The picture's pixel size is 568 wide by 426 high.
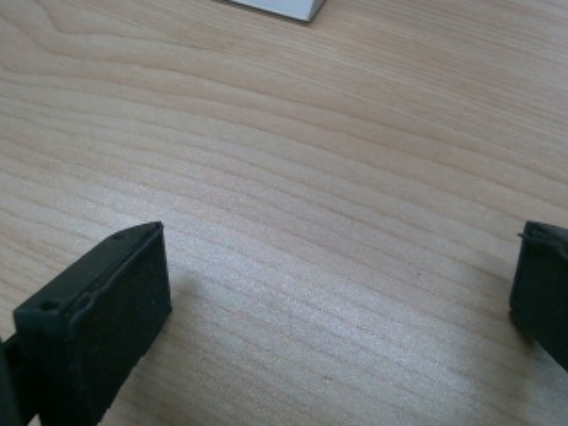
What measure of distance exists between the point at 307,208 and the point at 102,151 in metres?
0.068

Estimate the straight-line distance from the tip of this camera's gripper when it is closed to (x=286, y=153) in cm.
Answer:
2.9

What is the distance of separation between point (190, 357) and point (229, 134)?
67 millimetres

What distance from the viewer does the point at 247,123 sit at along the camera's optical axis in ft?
0.411

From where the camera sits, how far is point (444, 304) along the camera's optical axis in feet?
0.311

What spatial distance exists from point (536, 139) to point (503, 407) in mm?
80

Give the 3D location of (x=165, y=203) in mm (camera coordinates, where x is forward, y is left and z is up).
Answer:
(114, 34, 3)

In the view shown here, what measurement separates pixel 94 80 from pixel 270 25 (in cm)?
6.7

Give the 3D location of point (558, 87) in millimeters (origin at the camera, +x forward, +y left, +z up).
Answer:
(126, -93, 43)

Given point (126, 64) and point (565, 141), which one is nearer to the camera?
point (565, 141)

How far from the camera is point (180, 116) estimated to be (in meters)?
0.129

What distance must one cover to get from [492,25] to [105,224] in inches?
5.99

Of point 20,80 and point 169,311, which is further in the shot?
point 20,80

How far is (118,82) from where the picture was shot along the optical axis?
0.451 feet

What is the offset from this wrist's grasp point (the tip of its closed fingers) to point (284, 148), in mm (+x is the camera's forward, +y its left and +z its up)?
(8, 15, 26)

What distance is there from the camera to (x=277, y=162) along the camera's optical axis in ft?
0.385

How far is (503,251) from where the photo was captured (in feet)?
0.329

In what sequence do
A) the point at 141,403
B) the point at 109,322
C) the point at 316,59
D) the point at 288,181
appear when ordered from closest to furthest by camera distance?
the point at 109,322 → the point at 141,403 → the point at 288,181 → the point at 316,59

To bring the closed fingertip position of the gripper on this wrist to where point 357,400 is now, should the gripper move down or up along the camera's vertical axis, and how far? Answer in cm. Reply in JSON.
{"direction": "down", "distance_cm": 3.6}

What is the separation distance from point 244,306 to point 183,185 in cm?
4.1

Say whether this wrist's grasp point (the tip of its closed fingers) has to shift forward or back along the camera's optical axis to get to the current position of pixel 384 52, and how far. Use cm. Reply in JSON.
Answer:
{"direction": "forward", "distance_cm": 2.6}

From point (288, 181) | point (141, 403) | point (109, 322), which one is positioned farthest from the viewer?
point (288, 181)

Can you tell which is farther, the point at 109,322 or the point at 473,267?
the point at 473,267

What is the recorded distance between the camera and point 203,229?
4.29 inches

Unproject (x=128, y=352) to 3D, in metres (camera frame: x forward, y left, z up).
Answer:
(0.070, 0.028, -0.025)

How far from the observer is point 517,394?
0.085 m

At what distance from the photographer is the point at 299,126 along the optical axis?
12.4 cm
